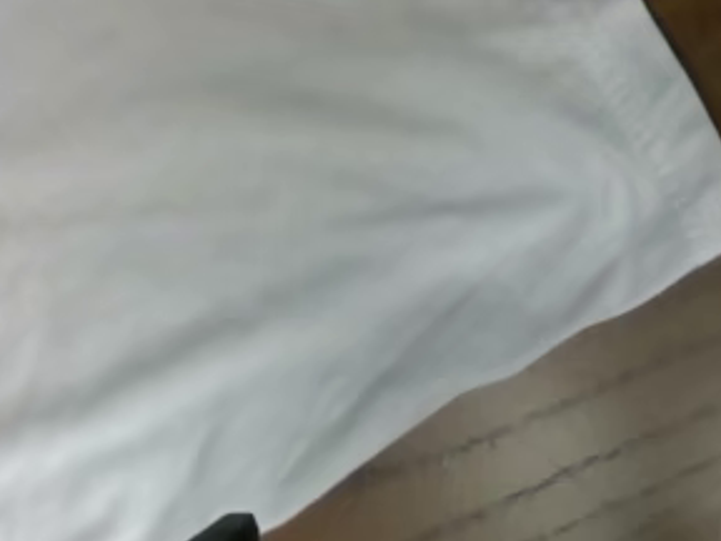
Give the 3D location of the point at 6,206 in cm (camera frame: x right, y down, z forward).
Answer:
(-10.4, -1.9, 26.8)

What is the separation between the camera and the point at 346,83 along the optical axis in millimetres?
227

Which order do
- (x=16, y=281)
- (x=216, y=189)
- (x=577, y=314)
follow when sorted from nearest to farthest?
(x=577, y=314) → (x=216, y=189) → (x=16, y=281)

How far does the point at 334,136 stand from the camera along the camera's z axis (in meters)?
0.232

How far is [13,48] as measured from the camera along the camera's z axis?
0.253 metres

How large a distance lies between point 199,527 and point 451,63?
17.4cm

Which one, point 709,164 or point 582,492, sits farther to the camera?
point 582,492

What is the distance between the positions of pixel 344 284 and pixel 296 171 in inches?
1.38

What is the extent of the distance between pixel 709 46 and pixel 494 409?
11.9cm

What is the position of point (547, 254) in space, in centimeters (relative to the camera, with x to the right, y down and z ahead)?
(5.3, -0.5, 22.3)

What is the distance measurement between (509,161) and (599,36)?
0.040 metres

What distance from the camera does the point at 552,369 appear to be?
0.232 meters

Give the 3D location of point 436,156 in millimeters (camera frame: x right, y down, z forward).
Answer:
(22, -31, 225)

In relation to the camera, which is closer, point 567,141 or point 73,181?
point 567,141

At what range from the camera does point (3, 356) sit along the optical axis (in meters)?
0.284

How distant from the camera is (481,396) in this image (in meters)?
0.241

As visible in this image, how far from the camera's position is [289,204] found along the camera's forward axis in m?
0.241

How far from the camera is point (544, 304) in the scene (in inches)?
8.95

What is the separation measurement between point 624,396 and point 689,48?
0.325 ft

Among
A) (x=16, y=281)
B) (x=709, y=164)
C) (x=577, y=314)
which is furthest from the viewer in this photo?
(x=16, y=281)

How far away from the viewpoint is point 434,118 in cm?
22.2

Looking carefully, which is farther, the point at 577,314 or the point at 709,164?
the point at 577,314

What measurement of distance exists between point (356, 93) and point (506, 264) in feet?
0.205
